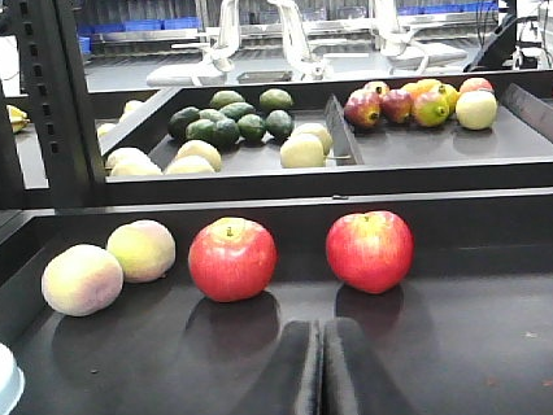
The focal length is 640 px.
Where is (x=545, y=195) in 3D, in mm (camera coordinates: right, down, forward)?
(332, -15, 775)

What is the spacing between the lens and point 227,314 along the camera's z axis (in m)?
0.711

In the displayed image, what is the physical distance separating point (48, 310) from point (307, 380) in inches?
28.17

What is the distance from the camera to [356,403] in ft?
0.281

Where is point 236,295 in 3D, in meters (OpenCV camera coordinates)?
(-0.043, 0.096, 0.708)

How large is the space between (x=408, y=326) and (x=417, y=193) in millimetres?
220

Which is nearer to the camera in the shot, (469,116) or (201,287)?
(201,287)

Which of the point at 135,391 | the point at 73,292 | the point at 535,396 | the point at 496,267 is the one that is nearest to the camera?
the point at 535,396

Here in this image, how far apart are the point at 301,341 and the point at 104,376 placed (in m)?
0.558

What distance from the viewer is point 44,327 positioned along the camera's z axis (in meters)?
0.717

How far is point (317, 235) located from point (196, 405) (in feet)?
1.023

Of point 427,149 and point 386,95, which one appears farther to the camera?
point 386,95

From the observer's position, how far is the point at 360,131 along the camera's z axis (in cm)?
136.4

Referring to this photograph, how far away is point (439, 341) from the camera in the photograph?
0.620 m

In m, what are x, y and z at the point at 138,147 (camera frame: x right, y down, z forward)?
(-0.263, -0.115, 1.251)

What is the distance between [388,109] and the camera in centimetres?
137.2

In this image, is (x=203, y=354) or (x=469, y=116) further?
(x=469, y=116)

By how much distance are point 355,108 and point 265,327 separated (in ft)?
2.515

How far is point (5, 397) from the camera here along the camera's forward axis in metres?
0.357

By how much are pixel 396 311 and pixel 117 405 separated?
292 millimetres

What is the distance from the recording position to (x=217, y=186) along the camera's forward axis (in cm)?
92.5

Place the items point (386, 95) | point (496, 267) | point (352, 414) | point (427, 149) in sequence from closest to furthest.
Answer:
point (352, 414) < point (496, 267) < point (427, 149) < point (386, 95)

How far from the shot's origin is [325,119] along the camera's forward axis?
1.493 meters
